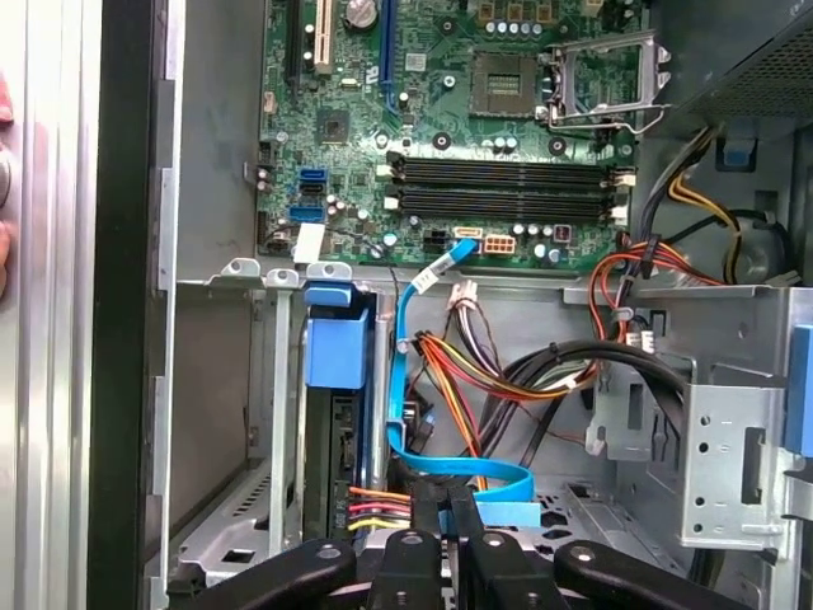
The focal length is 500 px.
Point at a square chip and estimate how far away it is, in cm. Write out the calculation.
Location: (503, 79)
Edges: (471, 84), (536, 87)
Apparent size = sqrt((536 - 471)^2 + (87 - 84)^2) = 65 px
Real size ≈ 4.2 cm
Depth = focal length * real size / apparent size = 500 * 4.2 / 65 = 32.3 cm
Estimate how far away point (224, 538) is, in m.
0.220
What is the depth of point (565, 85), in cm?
32.0
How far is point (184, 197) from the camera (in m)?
0.240
